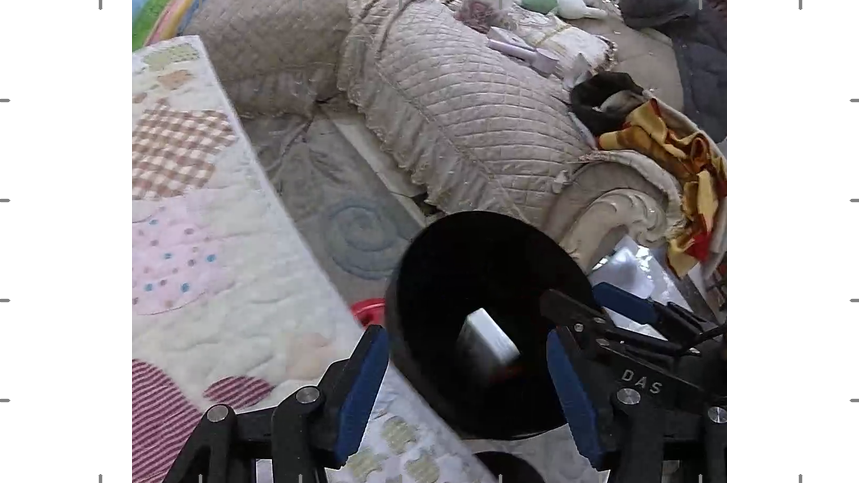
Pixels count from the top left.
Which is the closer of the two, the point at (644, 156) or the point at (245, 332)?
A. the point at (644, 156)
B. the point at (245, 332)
B. the point at (245, 332)
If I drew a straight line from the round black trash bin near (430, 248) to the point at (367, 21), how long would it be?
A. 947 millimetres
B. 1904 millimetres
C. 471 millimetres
A. 947 millimetres
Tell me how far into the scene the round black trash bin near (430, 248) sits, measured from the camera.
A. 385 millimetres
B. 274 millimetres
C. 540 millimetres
B. 274 millimetres
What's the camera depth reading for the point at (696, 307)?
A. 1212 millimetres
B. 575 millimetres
A. 1212 millimetres
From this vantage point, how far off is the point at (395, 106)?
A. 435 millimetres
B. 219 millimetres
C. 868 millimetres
C. 868 millimetres
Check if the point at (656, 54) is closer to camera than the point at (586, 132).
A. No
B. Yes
A. No
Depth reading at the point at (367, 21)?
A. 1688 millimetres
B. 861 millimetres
B. 861 millimetres
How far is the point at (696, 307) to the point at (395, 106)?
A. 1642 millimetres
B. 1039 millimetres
A. 1642 millimetres
